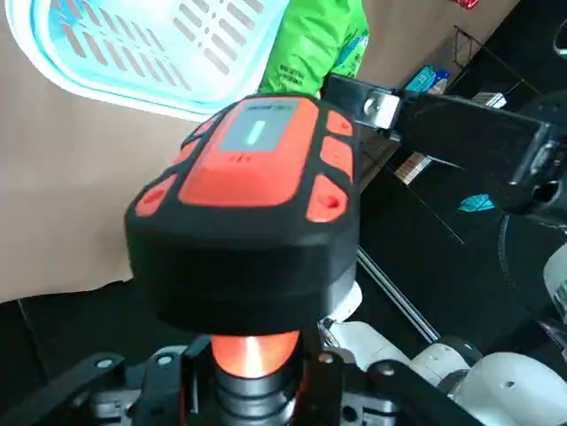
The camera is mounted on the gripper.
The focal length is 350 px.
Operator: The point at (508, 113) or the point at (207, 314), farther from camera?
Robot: The point at (508, 113).
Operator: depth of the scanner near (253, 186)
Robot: Approx. 3.3 inches.
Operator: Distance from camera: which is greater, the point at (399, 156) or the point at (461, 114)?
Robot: The point at (399, 156).
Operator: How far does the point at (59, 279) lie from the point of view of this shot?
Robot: Approx. 28.1 inches.
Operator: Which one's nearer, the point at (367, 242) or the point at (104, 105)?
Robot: The point at (104, 105).
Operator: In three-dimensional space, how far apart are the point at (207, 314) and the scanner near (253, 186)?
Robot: Approx. 1.3 inches.
